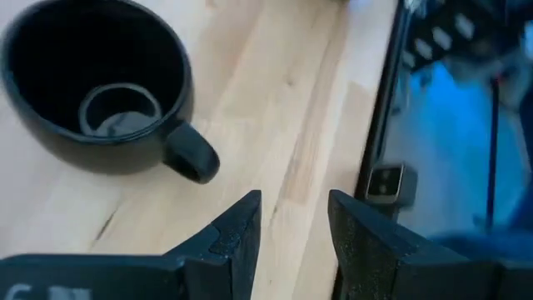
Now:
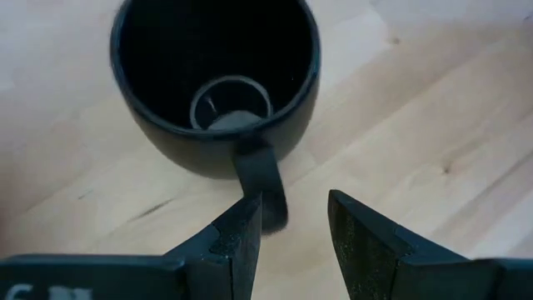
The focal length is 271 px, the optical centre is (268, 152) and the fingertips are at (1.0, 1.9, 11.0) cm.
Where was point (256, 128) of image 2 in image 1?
[166, 120]
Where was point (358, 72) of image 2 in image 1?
[202, 38]
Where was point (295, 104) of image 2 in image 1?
[185, 91]
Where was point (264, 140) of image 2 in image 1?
[176, 121]
